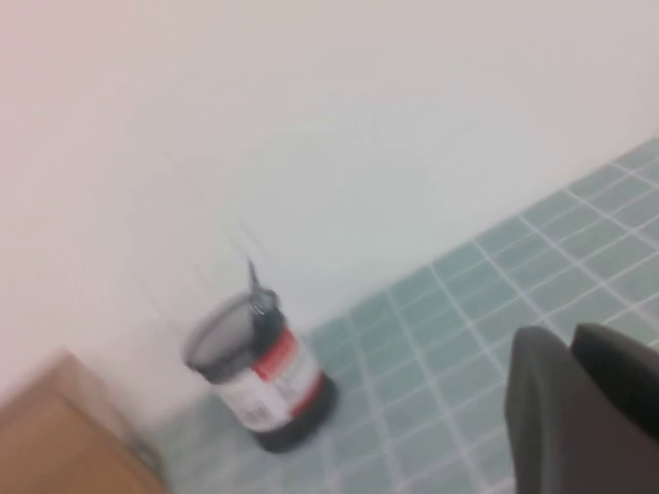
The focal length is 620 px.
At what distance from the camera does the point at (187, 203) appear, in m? Roughly 0.618 m from the viewpoint.
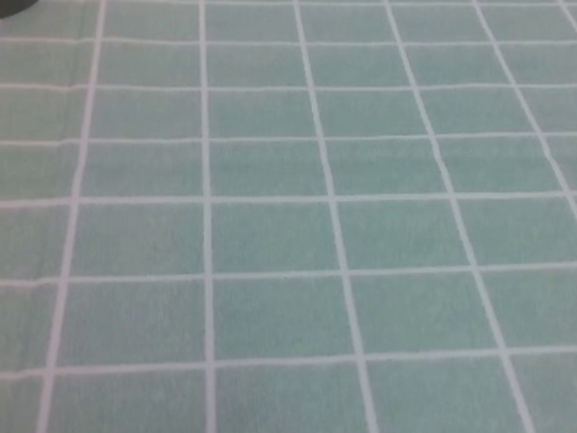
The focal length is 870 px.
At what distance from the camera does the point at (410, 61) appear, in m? Roughly 0.472 m from the viewpoint.
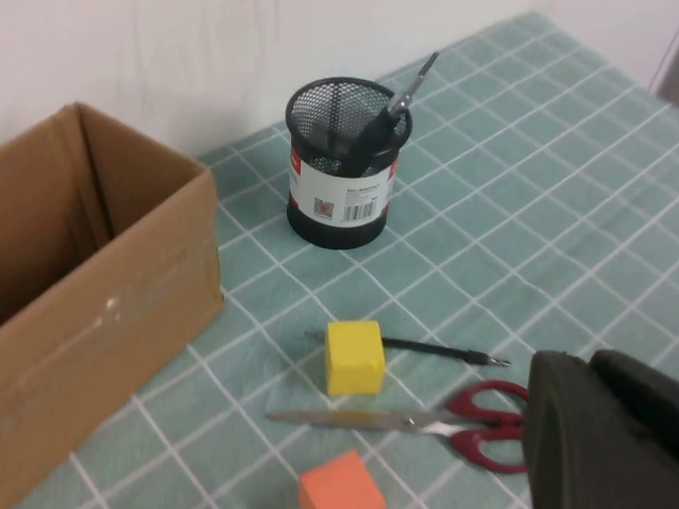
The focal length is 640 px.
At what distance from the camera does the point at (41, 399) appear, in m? Roughly 0.333 m from the viewpoint.
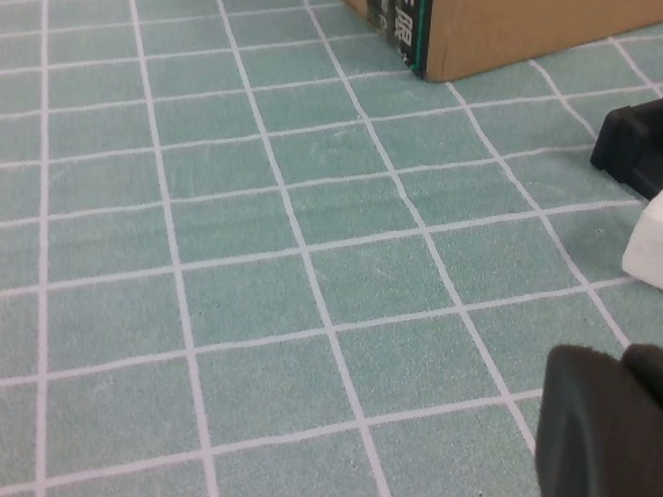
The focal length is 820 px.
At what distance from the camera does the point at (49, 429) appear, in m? Roughly 0.251 m from the viewpoint.
